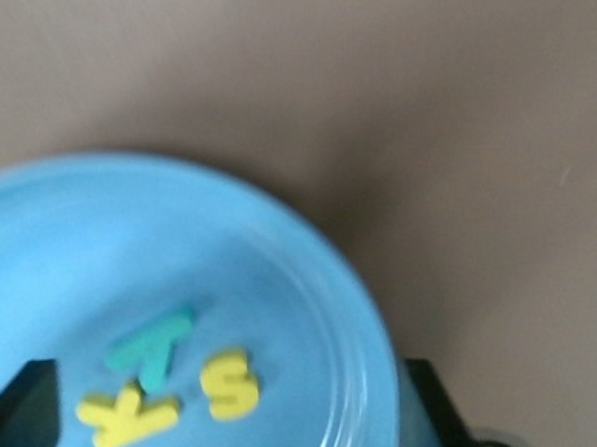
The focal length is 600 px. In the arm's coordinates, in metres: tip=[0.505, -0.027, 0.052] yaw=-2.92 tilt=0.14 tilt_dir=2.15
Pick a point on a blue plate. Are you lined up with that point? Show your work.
Blue plate: at (67, 258)
Spot straight below the gripper: (232, 285)
Offset right in the image ≈ -0.060 m
Offset up in the image ≈ 0.011 m
Image right, in the arm's axes = (cos(yaw), sin(yaw)) = (cos(-2.92), sin(-2.92)) = (-0.976, -0.220)
Image up, in the arm's axes = (-sin(yaw), cos(yaw)) = (0.220, -0.976)
Move = offset right × image right + offset up × image up = -0.060 × (-0.976, -0.220) + 0.011 × (0.220, -0.976) = (0.061, 0.002) m
Target = tip + move = (0.505, -0.027) + (0.061, 0.002) = (0.566, -0.025) m
Distance to move = √(0.061² + 0.002²) = 0.061 m
Lined up (within 0.02 m)? 0.061 ≥ 0.02, so no
